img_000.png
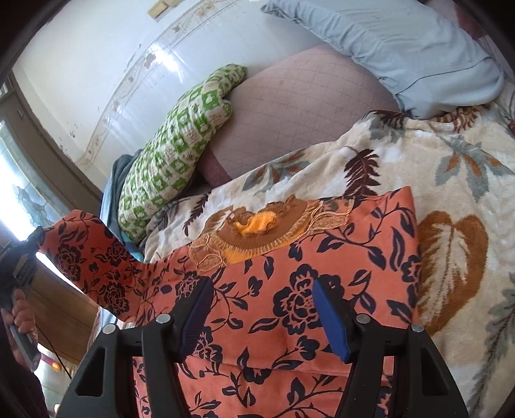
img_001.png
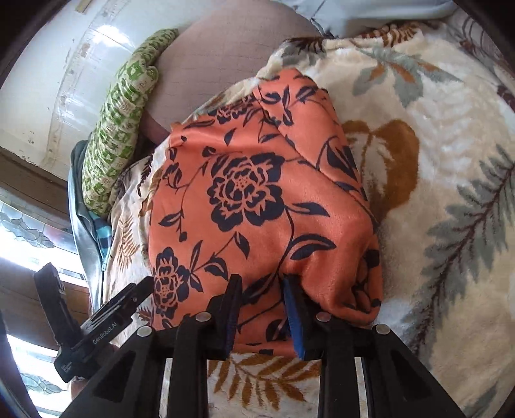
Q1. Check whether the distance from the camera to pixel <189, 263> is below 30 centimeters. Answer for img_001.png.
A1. Yes.

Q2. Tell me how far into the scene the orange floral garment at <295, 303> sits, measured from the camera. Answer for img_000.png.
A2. 19.9 centimeters.

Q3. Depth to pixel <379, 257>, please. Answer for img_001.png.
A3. 10.7 centimeters.

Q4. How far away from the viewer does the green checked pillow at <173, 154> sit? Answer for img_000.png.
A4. 41.6 centimeters.

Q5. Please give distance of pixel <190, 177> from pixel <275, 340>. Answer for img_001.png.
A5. 17.3 centimeters.

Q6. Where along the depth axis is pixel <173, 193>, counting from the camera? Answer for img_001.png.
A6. 20.0 centimeters.

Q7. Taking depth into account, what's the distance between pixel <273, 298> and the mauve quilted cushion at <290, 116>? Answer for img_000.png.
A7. 36.5 centimeters.

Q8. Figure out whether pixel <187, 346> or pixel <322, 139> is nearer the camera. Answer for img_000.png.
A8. Pixel <187, 346>.

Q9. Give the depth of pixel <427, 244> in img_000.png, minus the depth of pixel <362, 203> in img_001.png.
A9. 5.1 centimeters.

